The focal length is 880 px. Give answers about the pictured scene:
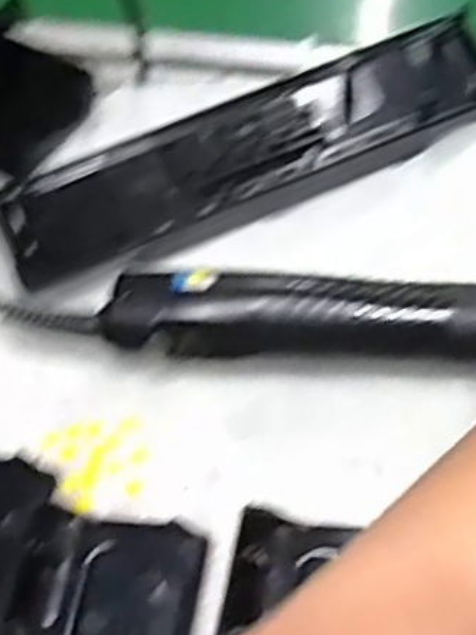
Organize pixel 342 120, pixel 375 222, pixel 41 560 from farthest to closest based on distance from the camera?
pixel 342 120
pixel 375 222
pixel 41 560

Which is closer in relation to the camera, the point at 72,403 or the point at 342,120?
the point at 72,403

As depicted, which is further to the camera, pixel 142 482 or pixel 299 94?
pixel 299 94

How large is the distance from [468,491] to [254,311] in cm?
13.2

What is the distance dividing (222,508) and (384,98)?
21.6 centimetres

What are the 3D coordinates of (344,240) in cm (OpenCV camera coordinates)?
(4.6, -3.3, 38.5)

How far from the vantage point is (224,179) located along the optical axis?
0.419 meters

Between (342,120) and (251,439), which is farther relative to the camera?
(342,120)

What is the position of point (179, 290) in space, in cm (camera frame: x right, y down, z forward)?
(-2.3, -1.0, 35.2)

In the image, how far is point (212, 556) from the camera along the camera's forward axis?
328 millimetres

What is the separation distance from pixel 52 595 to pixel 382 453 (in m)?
0.137

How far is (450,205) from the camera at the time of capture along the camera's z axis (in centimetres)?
39.5

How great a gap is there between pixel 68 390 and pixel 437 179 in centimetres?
18.9

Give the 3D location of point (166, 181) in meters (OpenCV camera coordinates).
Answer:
(-0.032, -0.062, 0.419)

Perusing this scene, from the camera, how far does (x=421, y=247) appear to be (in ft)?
1.249

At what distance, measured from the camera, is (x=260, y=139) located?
43.0cm

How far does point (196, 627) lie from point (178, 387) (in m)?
0.095

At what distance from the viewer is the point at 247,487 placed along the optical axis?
34.0 cm

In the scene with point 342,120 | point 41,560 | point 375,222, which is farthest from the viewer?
point 342,120

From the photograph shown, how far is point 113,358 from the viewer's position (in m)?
0.358

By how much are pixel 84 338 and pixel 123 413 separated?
0.034m

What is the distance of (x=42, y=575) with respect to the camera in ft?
1.074

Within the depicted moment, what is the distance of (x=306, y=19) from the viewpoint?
0.552 meters
